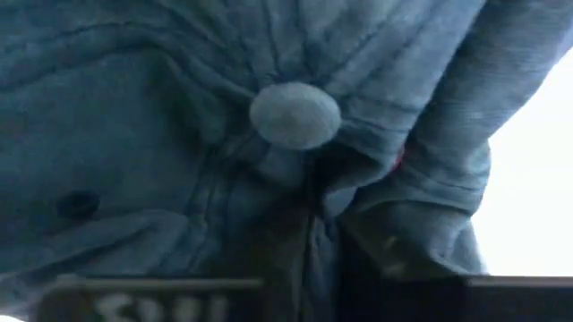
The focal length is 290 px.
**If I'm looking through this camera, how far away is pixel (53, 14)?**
0.074 m.

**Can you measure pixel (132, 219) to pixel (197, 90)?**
0.046 m.

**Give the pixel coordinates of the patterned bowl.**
No patterned bowl in this image.

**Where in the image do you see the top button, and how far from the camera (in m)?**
(294, 115), 0.078 m

